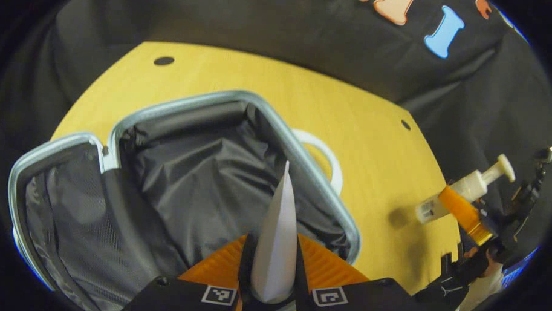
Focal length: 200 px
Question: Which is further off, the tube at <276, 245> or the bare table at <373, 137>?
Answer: bare table

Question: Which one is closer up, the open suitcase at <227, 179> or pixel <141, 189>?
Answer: pixel <141, 189>

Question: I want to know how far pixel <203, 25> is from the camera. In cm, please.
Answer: 39.0

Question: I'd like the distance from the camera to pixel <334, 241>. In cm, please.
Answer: 21.0

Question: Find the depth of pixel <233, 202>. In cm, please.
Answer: 24.2

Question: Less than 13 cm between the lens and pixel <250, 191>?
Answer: No.

